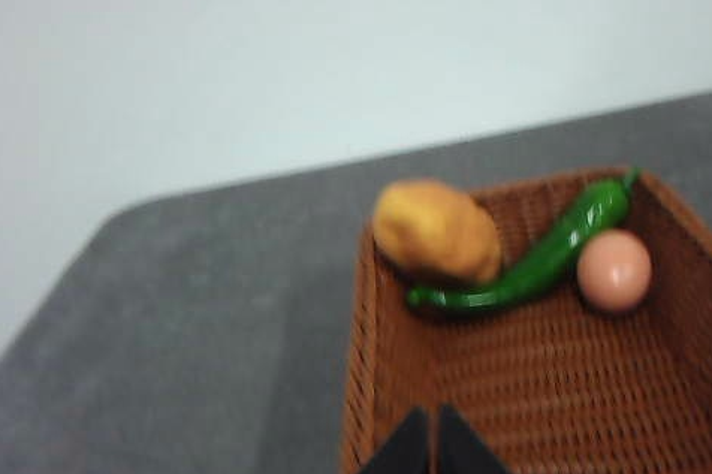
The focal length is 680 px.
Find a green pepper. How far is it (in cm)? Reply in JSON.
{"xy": [534, 256], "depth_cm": 42.1}
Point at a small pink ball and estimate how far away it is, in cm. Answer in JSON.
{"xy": [615, 271], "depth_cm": 38.3}
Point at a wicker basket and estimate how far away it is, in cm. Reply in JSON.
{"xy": [691, 414], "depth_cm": 32.6}
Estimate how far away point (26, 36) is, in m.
0.634
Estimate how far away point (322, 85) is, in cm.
68.8
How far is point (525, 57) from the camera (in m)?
0.701
